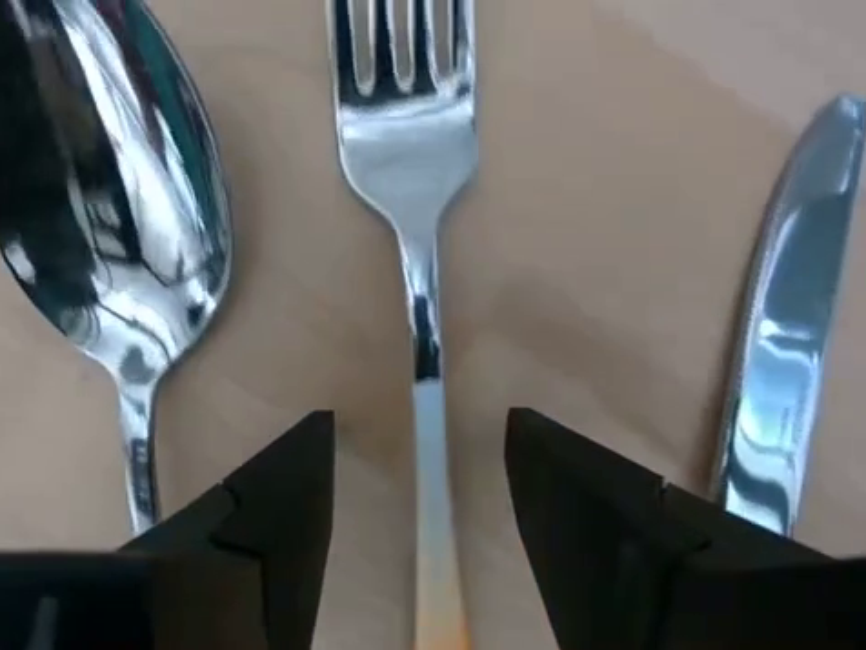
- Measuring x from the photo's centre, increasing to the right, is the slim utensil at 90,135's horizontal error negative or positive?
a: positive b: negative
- b
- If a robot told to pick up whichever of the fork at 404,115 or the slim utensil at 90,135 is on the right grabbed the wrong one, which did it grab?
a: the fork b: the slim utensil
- b
